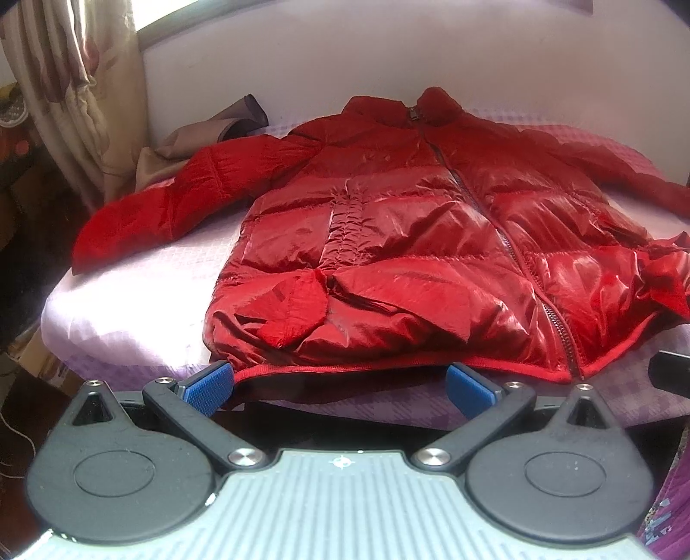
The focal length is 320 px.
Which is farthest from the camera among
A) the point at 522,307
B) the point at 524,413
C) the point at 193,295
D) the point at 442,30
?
the point at 442,30

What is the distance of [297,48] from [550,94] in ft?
2.03

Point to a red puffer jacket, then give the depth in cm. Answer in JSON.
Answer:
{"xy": [410, 241], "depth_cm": 24.6}

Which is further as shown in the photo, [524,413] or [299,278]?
[299,278]

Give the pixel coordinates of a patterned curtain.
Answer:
[73, 86]

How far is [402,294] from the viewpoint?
183mm

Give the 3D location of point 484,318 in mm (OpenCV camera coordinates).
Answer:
(77, 15, 162)

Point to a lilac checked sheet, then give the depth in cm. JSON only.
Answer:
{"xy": [130, 297], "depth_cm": 30.8}

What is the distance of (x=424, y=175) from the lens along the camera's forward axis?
1.093ft

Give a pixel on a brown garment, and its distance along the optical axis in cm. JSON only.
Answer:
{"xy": [203, 138], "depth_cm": 58.9}

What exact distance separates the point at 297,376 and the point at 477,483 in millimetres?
131

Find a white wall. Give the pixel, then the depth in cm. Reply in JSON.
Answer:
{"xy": [345, 56], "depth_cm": 59.1}

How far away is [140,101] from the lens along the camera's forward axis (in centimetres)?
61.3

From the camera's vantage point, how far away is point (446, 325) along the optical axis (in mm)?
159

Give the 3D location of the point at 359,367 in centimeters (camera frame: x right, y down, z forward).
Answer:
(0.8, 3.9, 16.2)

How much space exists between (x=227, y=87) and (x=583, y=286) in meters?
0.84

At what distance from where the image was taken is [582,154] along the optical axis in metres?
0.37

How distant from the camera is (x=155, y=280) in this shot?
12.87 inches

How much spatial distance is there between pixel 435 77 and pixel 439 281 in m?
0.65

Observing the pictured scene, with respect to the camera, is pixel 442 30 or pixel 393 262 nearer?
pixel 393 262

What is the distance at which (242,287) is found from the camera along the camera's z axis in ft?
0.79

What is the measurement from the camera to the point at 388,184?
1.098 ft
